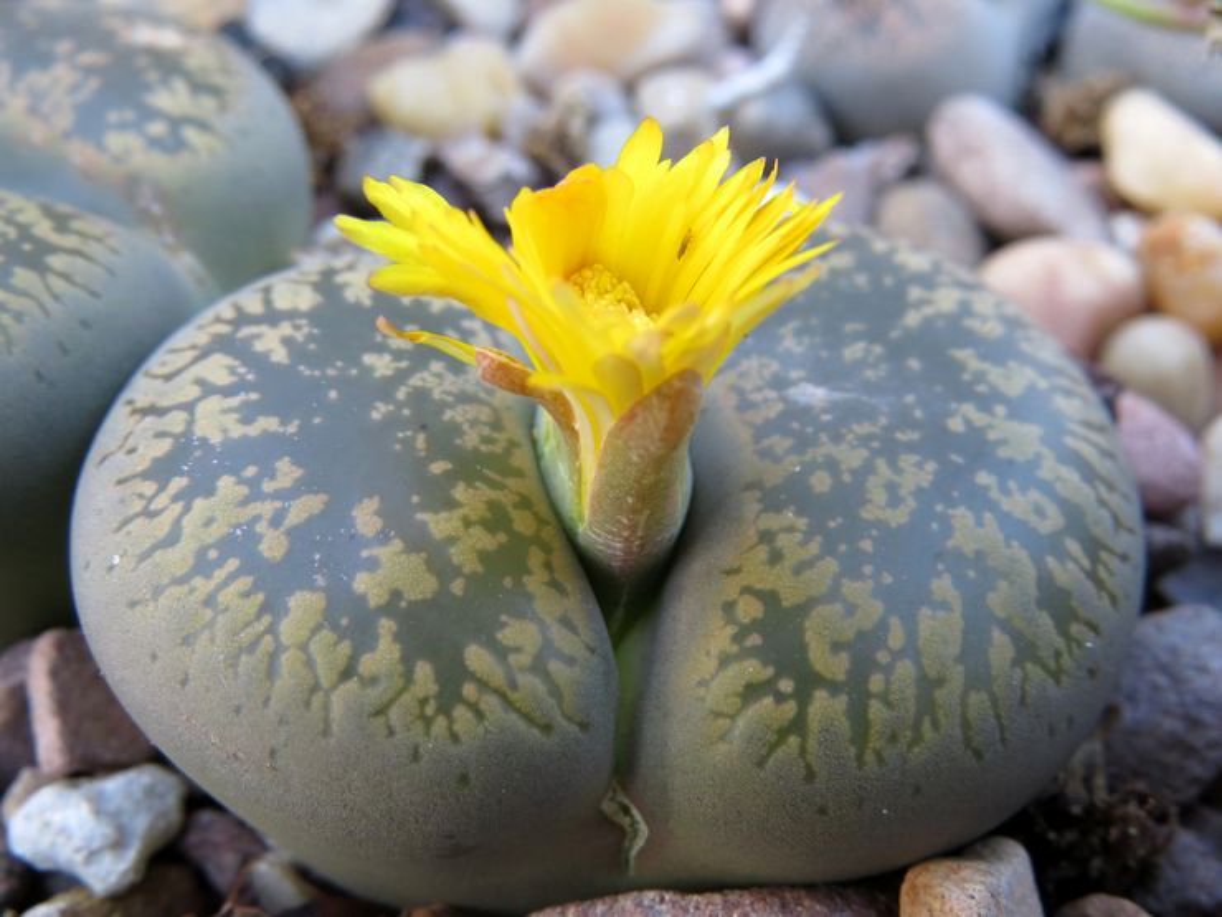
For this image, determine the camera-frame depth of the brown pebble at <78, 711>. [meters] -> about 0.09 meters
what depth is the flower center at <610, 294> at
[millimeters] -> about 72 millimeters
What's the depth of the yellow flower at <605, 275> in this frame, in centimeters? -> about 7 centimeters
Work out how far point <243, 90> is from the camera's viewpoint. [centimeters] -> about 10 centimeters
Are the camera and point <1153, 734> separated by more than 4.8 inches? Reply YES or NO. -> NO
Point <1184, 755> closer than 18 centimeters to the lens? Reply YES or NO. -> YES
